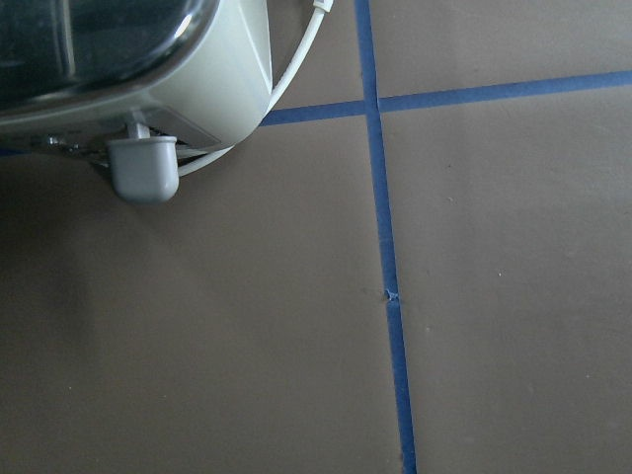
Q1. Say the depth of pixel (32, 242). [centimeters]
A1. around 32.2 centimeters

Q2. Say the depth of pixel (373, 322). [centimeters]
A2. around 32.5 centimeters

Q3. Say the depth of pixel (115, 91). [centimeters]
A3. around 14.3 centimeters

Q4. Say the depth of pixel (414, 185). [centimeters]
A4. around 31.9 centimeters

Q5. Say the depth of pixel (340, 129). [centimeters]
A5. around 31.6 centimeters

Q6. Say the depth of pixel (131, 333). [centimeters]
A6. around 32.6 centimeters

